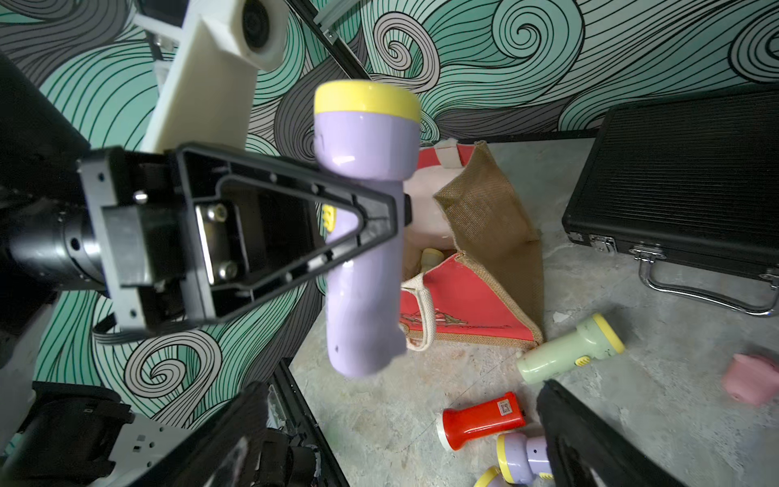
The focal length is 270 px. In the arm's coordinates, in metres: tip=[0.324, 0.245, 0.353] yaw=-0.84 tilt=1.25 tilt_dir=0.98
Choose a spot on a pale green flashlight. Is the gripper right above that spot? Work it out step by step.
Pale green flashlight: at (593, 342)
Where the gripper would land: (583, 462)
Gap right in the image: about 0.059 m
Gap up in the image: about 0.102 m
Image right, in the arm's axes = (cos(yaw), sin(yaw)) = (cos(-0.84), sin(-0.84)) = (0.667, -0.745)
Image up, in the arm's axes = (-sin(yaw), cos(yaw)) = (0.745, 0.667)
Move = gap right * image right + gap up * image up = 0.059 * (0.667, -0.745) + 0.102 * (0.745, 0.667) = (0.115, 0.024) m
New position = tip + move = (0.324, 0.245) + (0.115, 0.024) = (0.439, 0.269) m
Length of the move = sqrt(0.115^2 + 0.024^2) = 0.117 m
Lined up (within 0.02 m)? 0.117 >= 0.02, so no
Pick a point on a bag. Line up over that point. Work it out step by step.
Bag: at (474, 300)
Where the gripper would land: (583, 462)
Gap right in the image: about -0.037 m
Gap up in the image: about 0.138 m
Image right, in the arm's axes = (cos(yaw), sin(yaw)) = (cos(-0.84), sin(-0.84)) = (0.667, -0.745)
Image up, in the arm's axes = (-sin(yaw), cos(yaw)) = (0.745, 0.667)
Move = gap right * image right + gap up * image up = -0.037 * (0.667, -0.745) + 0.138 * (0.745, 0.667) = (0.078, 0.120) m
New position = tip + move = (0.324, 0.245) + (0.078, 0.120) = (0.402, 0.365) m
Length of the move = sqrt(0.078^2 + 0.120^2) = 0.143 m
Lined up before moving (within 0.02 m)? 0.143 >= 0.02, so no
